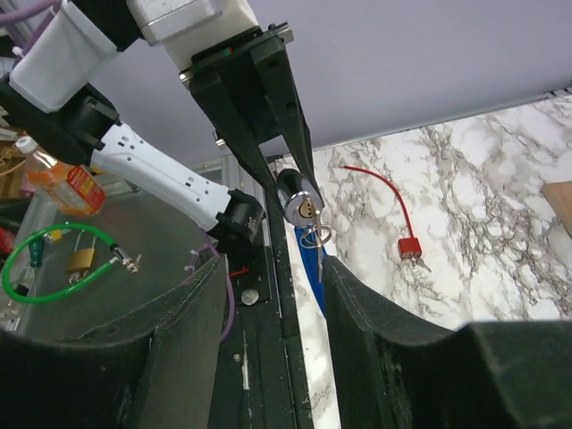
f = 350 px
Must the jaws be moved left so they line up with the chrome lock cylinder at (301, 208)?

Nope

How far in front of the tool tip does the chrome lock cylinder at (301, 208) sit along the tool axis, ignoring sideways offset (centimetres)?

6.2

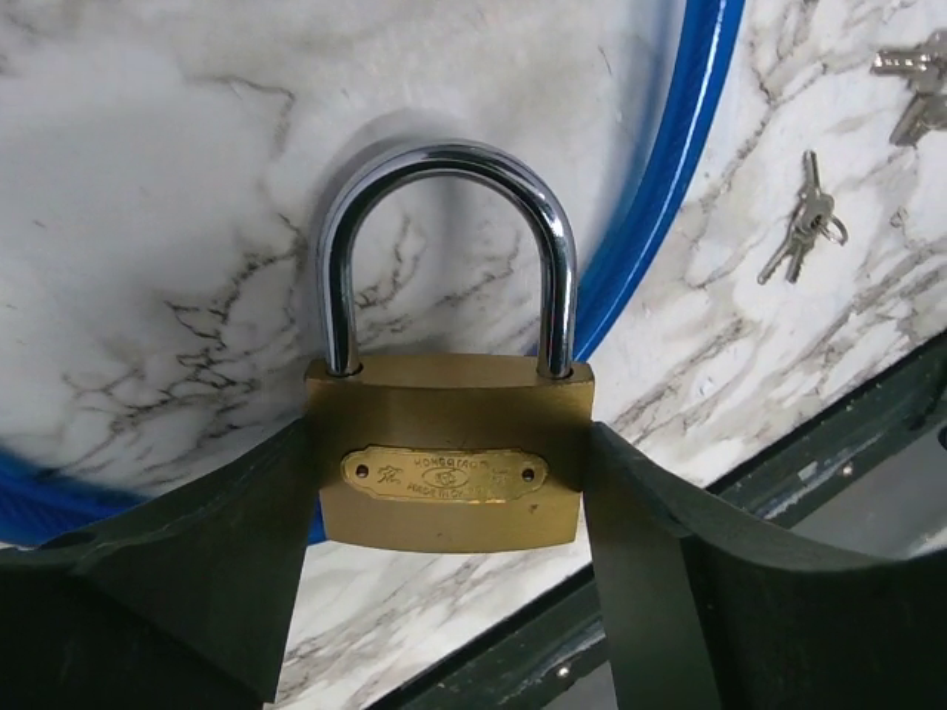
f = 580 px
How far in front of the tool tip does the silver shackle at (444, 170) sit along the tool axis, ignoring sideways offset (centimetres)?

2.0

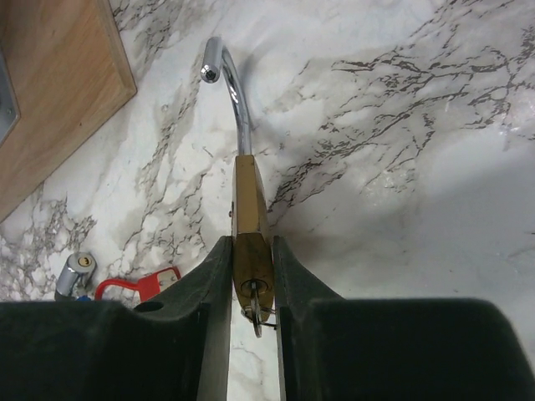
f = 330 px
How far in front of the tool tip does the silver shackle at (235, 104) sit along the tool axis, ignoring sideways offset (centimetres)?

8.4

